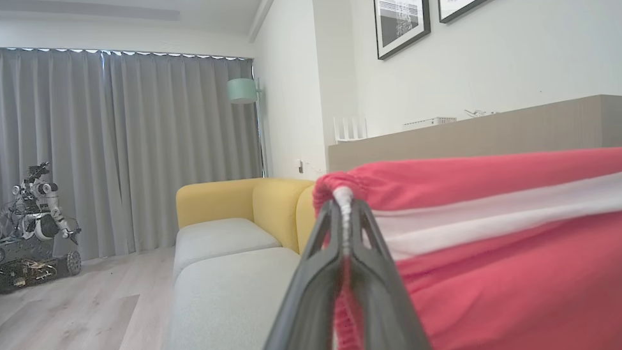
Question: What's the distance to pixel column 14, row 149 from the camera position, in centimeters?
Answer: Close to 308.2 cm.

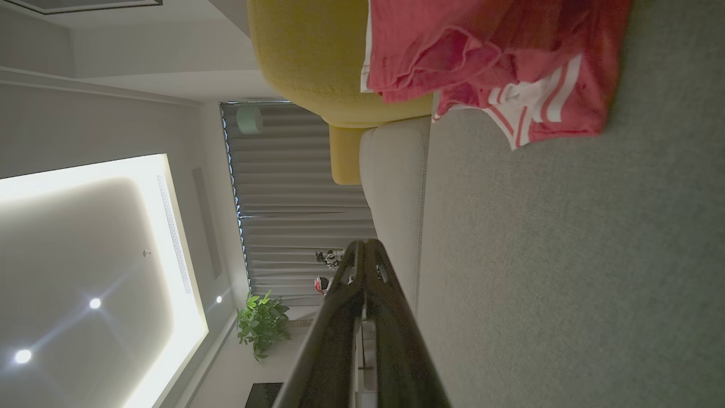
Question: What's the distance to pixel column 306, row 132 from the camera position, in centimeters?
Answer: Close to 369.7 cm.

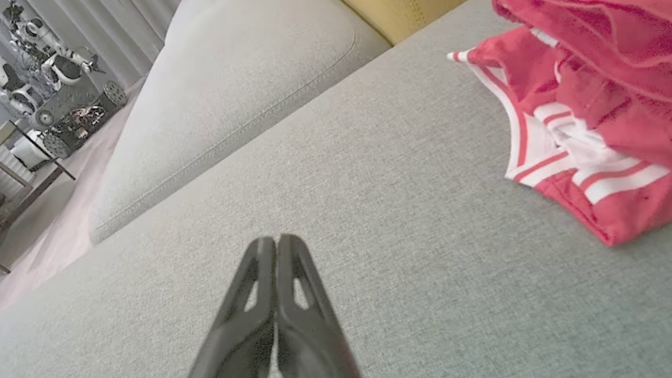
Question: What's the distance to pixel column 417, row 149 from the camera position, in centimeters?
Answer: Close to 30.0 cm.

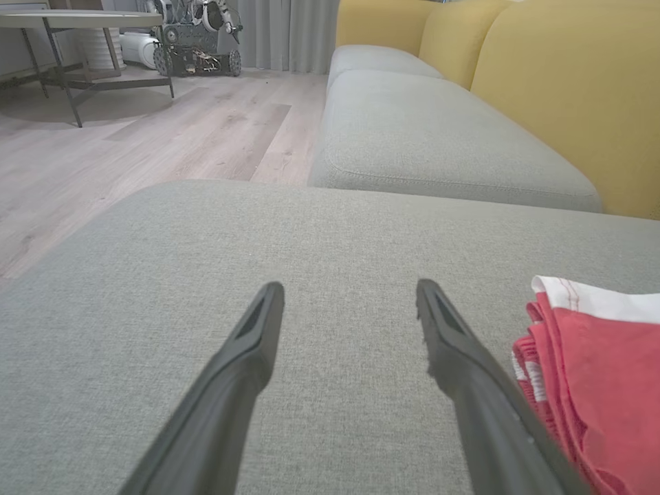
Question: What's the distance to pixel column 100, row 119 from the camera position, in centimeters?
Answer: Close to 177.2 cm.

